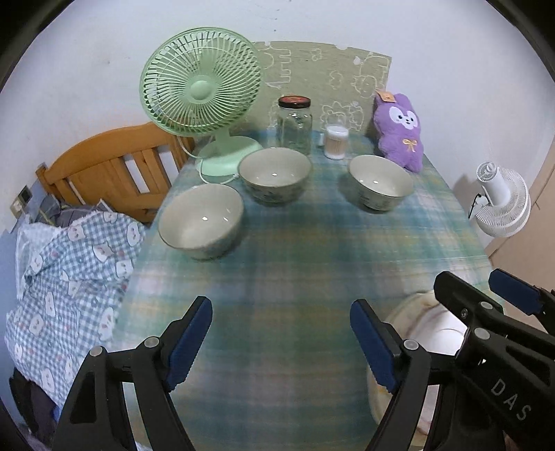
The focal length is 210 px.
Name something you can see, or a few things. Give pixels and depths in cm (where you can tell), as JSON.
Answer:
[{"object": "green fan", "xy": [201, 82], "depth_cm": 24.3}, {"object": "small container", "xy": [336, 141], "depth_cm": 44.1}, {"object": "purple plush", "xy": [400, 130], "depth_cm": 41.1}, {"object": "white fan", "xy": [500, 204]}, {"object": "glass jar", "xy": [294, 125]}, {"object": "wooden headboard", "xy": [104, 166], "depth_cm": 56.8}]

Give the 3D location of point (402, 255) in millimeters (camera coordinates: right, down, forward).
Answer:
(205, 22, 314)

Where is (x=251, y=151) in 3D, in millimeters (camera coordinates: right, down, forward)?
(-68, -217, 474)

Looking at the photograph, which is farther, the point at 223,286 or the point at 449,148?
the point at 449,148

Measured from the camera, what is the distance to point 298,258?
12.49 inches

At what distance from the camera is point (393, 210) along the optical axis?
1.236 ft

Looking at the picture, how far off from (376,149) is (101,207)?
106.8 centimetres

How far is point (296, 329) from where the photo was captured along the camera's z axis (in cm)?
25.3

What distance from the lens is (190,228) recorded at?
313 mm

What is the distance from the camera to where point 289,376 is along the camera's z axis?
0.22 metres

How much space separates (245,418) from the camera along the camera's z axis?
0.18m

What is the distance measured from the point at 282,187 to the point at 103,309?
0.57 meters

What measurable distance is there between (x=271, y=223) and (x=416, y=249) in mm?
260

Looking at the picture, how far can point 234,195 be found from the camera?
301 millimetres

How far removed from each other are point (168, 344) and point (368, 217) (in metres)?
0.37

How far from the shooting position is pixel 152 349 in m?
0.07

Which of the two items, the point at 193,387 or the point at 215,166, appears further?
the point at 215,166

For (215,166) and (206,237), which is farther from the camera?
(215,166)
